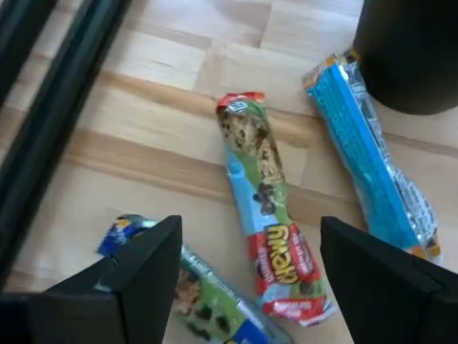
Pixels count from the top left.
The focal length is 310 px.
Aligning with the black plant pot at <440, 48>. Lateral correction? Vertical correction? [cm]
Answer:
8.1 centimeters to the right; 6.1 centimeters up
Looking down the gripper's axis, how far ahead of the tips is the black plant pot at <440, 48>? [cm]
Answer:
4.2 centimeters
